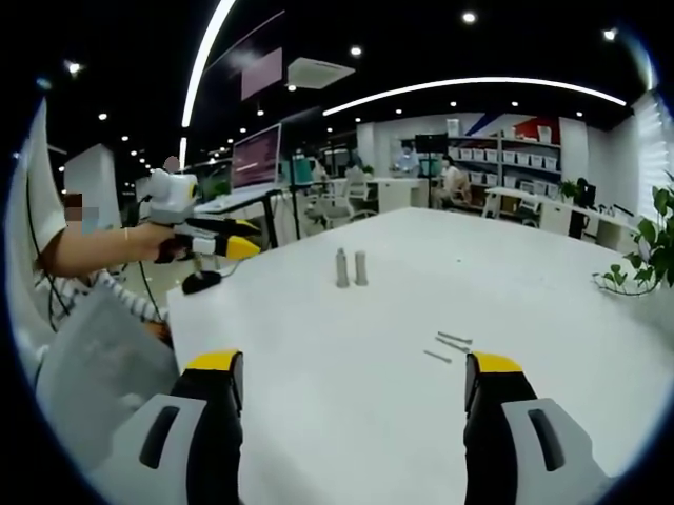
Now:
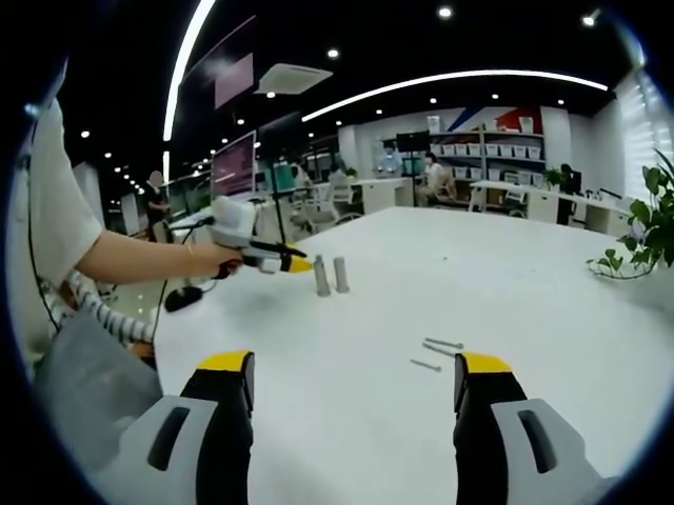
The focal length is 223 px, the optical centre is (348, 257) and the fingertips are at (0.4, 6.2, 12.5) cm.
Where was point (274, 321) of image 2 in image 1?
[291, 308]
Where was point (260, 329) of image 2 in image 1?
[277, 316]
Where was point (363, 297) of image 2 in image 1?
[380, 291]
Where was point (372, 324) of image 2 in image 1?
[388, 316]
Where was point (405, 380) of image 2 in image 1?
[417, 374]
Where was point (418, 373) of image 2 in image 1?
[429, 365]
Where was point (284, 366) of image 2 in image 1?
[297, 353]
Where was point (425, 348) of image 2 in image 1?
[438, 342]
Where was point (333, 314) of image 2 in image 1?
[350, 304]
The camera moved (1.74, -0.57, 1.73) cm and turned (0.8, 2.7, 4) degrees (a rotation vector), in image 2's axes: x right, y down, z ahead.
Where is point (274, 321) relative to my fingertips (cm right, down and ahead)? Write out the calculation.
In image 1: (291, 308)
Lens distortion: too large to triangulate
Estimated depth: about 34.3 cm
Right of the camera: about -12.2 cm
Down from the camera: about 10.6 cm
Offset = (right, down, depth) - fingertips = (-12.2, 10.6, 34.3) - (0.4, 6.2, 12.5) = (-12.6, 4.4, 21.8) cm
Is that point where the fingertips would close? no
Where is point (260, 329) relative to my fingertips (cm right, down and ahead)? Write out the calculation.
In image 1: (277, 316)
Lens distortion: too large to triangulate
Estimated depth: about 32.3 cm
Right of the camera: about -14.0 cm
Down from the camera: about 11.6 cm
Offset = (right, down, depth) - fingertips = (-14.0, 11.6, 32.3) - (0.4, 6.2, 12.5) = (-14.4, 5.4, 19.8) cm
Is that point where the fingertips would close? no
